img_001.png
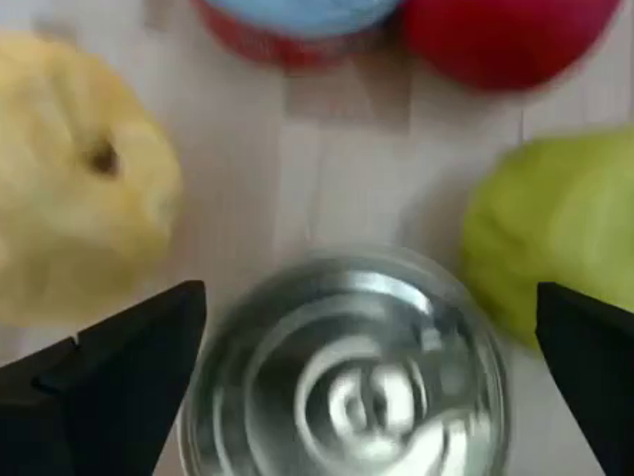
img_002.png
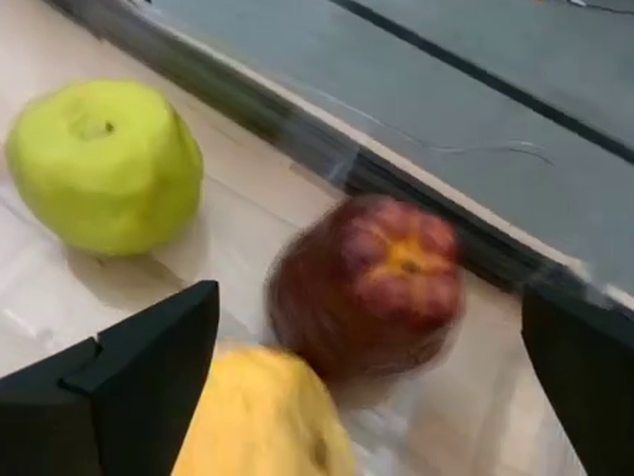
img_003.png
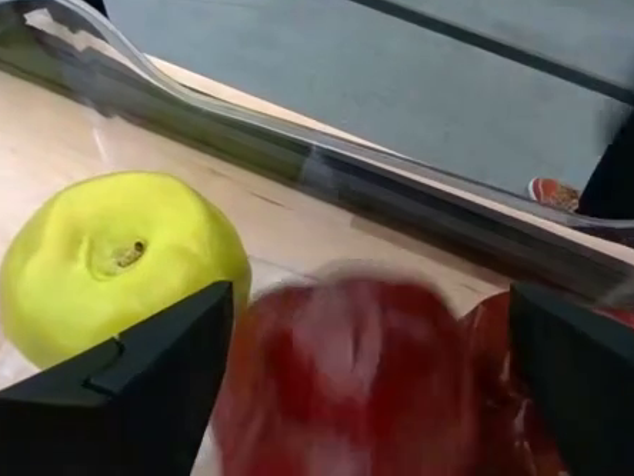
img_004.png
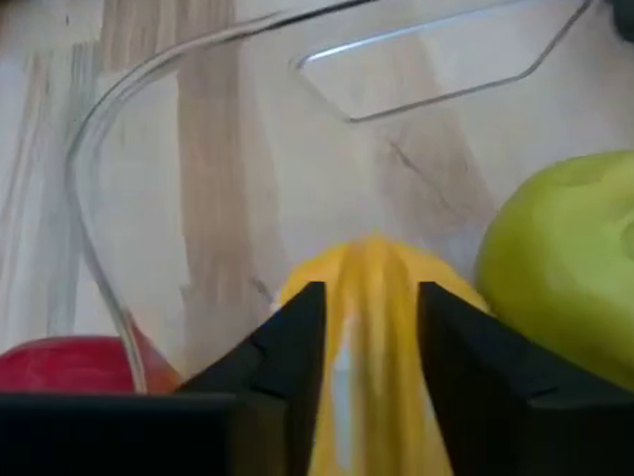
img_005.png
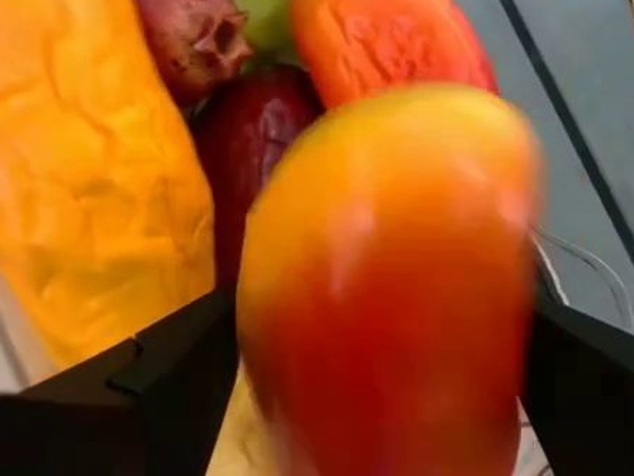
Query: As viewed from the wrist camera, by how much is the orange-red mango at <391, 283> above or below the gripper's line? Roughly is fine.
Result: 2cm up in the wrist view.
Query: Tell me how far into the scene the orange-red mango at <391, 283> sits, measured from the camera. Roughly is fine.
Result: 8cm or so.
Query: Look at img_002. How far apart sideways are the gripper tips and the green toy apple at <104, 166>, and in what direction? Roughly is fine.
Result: About 9cm to the left.
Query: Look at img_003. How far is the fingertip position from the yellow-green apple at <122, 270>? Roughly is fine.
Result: Looks like 7cm.
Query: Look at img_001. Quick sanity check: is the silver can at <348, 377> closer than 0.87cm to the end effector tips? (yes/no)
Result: No.
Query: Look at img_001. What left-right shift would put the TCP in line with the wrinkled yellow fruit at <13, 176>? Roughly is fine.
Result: Something like 8cm to the left.
